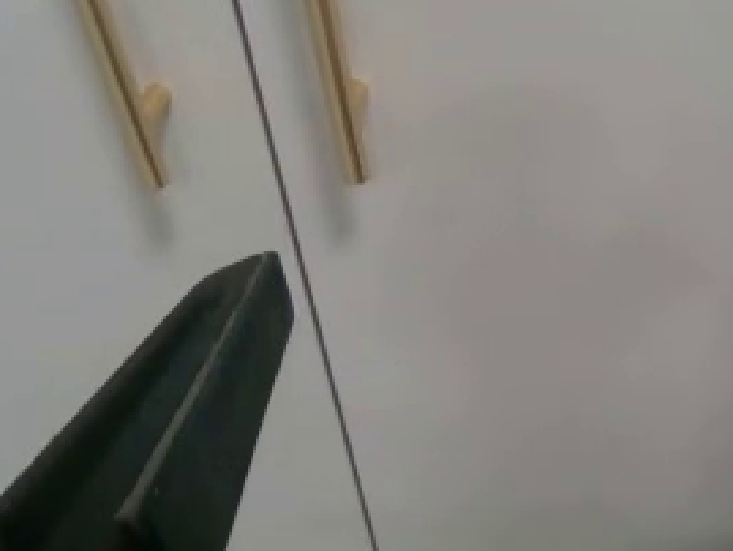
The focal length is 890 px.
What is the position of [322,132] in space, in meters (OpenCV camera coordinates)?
(-0.016, -0.057, 0.369)

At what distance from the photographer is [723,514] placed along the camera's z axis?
1.572 ft

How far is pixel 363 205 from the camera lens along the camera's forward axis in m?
0.387

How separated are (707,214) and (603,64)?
8.3cm

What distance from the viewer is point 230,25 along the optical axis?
13.70 inches

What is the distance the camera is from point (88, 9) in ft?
1.083

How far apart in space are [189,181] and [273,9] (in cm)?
8.7

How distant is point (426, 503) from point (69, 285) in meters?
0.220

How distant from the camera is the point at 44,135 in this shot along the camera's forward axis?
0.387 metres

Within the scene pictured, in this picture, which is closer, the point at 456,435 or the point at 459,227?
the point at 459,227

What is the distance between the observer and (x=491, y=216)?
0.379 metres

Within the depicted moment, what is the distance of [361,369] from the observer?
446 millimetres

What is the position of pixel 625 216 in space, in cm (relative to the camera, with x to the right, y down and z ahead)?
(11.1, -2.5, 36.8)

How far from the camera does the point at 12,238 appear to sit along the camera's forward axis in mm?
422

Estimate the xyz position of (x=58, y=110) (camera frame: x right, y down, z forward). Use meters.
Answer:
(-0.118, -0.064, 0.380)

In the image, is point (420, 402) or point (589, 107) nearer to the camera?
point (589, 107)

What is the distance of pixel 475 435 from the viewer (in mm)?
465

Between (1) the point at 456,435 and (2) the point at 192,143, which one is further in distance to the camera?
(1) the point at 456,435

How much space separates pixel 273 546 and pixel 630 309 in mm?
273

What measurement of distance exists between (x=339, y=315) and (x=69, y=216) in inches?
4.78

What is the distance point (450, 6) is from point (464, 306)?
142 mm
